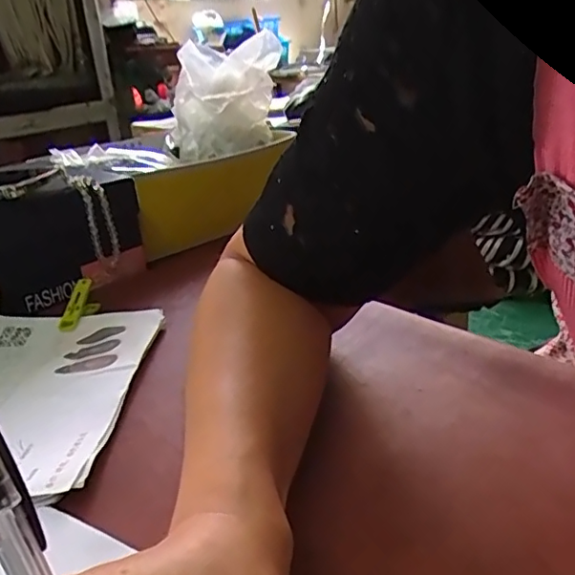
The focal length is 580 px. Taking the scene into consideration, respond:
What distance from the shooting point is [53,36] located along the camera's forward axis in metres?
2.385

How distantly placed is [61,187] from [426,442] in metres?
0.409

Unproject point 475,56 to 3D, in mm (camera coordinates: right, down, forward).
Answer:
(85, -104, 259)

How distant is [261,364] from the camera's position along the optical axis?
1.003 ft

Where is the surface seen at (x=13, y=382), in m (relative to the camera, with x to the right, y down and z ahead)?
(-0.201, 0.070, 0.424)

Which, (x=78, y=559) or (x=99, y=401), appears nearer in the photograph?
(x=78, y=559)

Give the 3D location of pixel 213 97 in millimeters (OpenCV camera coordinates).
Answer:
(-104, -266, 808)

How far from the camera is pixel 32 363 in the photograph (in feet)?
1.452

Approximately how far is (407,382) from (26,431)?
0.797ft

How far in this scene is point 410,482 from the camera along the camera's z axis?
299 mm

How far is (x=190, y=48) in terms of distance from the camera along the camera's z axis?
815mm

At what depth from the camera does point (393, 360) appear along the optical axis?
1.324ft

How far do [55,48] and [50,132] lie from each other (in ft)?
1.954

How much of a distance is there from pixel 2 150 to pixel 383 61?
2.275m

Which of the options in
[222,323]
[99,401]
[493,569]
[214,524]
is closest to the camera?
[214,524]

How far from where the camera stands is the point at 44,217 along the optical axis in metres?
0.520

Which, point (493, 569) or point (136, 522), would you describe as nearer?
point (493, 569)

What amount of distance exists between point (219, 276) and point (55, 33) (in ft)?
8.059

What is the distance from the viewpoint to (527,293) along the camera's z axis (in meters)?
1.978

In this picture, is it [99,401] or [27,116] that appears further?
[27,116]

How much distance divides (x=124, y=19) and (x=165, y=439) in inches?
94.96

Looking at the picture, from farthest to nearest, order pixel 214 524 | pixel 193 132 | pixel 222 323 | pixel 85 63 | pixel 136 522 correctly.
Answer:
1. pixel 85 63
2. pixel 193 132
3. pixel 222 323
4. pixel 136 522
5. pixel 214 524

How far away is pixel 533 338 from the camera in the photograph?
183.1cm
